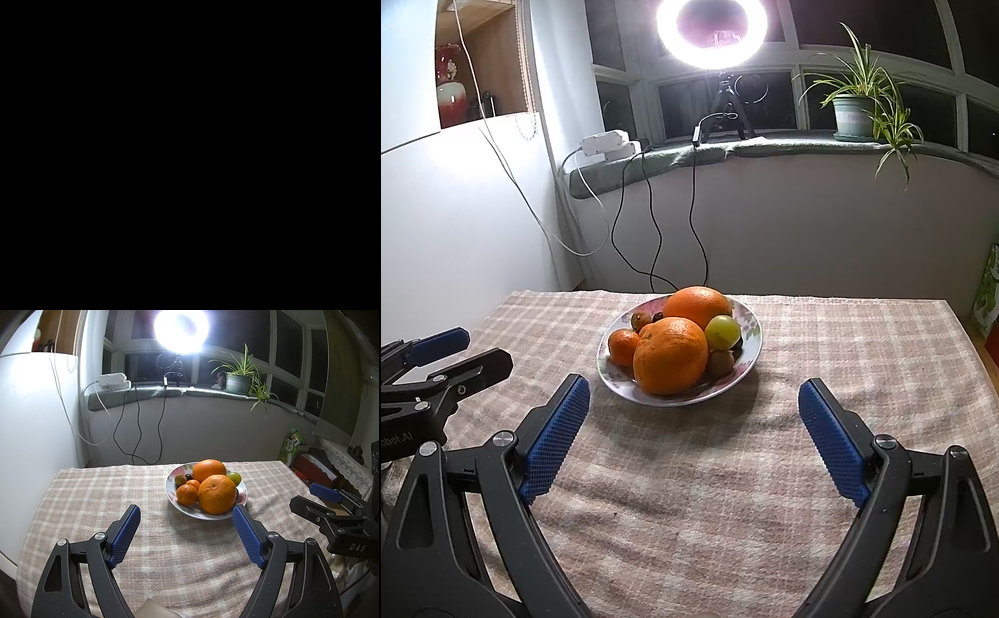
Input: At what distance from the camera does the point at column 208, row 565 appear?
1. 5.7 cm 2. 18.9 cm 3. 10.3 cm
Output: 2
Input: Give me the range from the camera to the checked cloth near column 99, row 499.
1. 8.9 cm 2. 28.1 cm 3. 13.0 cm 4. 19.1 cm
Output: 2
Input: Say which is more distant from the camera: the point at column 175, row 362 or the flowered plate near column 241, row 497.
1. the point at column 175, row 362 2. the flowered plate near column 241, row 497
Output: 1
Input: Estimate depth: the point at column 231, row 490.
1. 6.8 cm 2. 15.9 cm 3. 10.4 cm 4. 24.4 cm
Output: 4
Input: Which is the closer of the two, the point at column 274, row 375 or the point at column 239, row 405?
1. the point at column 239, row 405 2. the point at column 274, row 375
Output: 1
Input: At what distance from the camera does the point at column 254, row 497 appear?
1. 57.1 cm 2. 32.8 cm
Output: 2
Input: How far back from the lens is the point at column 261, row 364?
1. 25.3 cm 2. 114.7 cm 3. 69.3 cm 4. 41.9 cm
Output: 2
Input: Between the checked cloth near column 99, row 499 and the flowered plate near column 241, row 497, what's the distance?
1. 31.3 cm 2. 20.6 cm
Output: 1
